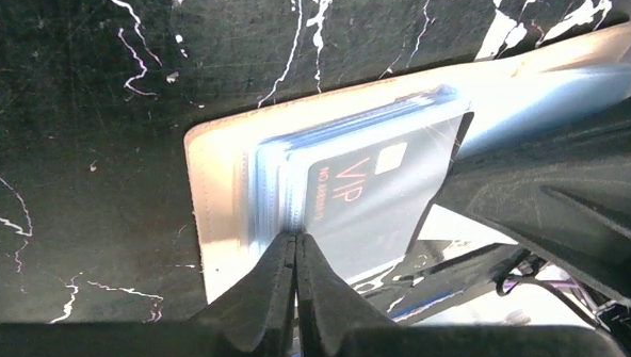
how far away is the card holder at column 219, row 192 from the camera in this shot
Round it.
13 centimetres
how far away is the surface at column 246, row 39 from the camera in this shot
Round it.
9 centimetres
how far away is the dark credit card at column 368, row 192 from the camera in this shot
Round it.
15 centimetres
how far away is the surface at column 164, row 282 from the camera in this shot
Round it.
16 centimetres
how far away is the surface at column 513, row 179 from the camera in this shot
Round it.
16 centimetres
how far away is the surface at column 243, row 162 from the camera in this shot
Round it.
12 centimetres
